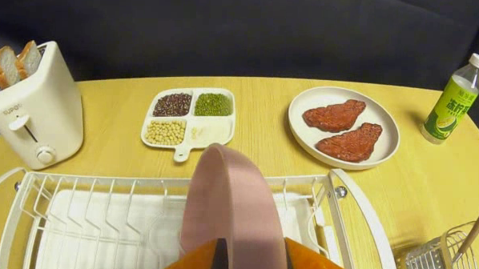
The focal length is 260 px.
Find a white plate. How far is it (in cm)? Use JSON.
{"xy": [320, 96], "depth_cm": 47.3}
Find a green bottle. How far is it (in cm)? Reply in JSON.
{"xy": [462, 88], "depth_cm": 33.1}
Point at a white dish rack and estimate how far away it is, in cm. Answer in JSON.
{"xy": [89, 242], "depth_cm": 26.9}
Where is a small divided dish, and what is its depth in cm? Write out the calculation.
Pixel: (203, 130)
Opposite edges: (142, 124), (235, 124)
Apparent size = 235 - 142 = 93 px
Physical size ~ 15.6 cm
Depth = focal length * physical size / apparent size = 260 * 15.6 / 93 = 43.6 cm
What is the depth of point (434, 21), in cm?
53.1
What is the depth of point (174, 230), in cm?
29.6
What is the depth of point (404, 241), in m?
0.290
